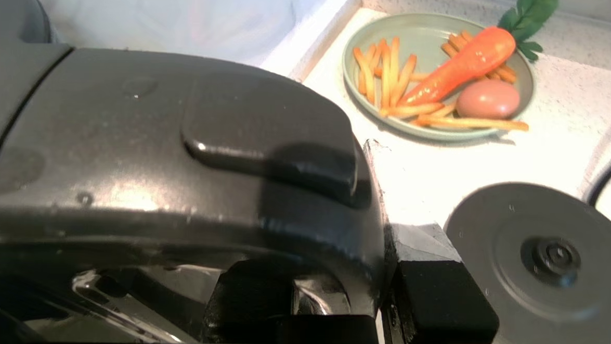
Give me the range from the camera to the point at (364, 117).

approximately 35.4 cm

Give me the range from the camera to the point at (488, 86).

approximately 32.1 cm

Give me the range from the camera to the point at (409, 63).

approximately 37.7 cm

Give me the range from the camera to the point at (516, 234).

approximately 25.8 cm

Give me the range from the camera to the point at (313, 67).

approximately 38.9 cm

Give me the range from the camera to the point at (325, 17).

approximately 39.0 cm

